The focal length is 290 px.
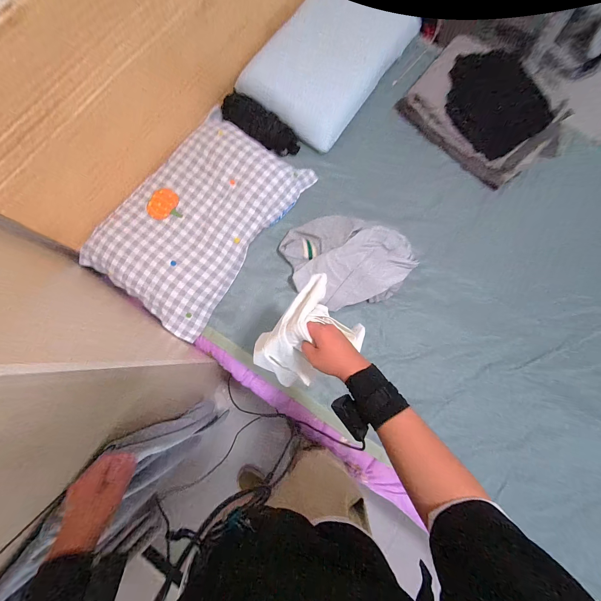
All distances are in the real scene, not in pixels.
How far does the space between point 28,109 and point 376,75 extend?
42.49 inches

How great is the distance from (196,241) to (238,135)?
42.0 cm

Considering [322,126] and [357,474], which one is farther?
[322,126]

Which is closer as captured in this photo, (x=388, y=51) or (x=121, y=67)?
(x=121, y=67)

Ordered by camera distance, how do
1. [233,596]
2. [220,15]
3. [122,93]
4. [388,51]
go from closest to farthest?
1. [233,596]
2. [122,93]
3. [220,15]
4. [388,51]

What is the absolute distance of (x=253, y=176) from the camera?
0.96m

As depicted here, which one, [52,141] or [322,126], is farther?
[322,126]

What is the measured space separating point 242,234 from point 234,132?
38.1cm

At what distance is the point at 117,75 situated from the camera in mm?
739

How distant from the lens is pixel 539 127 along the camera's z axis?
100.0cm

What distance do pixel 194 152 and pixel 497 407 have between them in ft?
4.36

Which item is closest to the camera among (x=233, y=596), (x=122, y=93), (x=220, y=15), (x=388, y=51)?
(x=233, y=596)

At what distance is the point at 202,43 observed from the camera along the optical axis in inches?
34.74

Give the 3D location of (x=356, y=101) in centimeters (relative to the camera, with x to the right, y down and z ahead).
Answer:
(21.0, -74.1, 106.3)

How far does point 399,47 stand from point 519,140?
58.5 centimetres

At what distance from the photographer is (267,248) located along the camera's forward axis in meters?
1.00

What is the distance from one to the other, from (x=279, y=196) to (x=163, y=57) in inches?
19.24

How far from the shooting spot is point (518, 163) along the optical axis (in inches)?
41.49

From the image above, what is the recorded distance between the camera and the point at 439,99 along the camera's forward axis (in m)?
1.07

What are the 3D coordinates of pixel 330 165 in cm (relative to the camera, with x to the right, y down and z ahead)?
(11.7, -53.1, 112.4)

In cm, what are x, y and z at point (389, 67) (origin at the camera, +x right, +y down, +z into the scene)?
(35.0, -91.4, 112.1)

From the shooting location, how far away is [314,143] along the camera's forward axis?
1.10 meters

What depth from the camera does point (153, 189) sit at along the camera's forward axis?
3.089 ft
